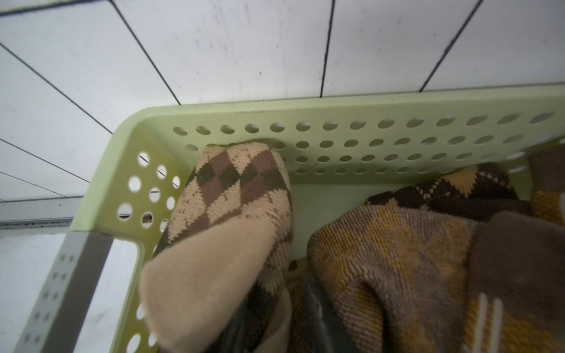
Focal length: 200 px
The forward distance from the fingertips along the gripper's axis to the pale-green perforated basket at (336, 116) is 4.5 cm.
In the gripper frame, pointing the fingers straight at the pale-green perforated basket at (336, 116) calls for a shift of 3.2 cm right and 6.8 cm up.
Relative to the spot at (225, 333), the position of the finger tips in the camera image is higher.
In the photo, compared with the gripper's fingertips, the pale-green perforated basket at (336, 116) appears higher.
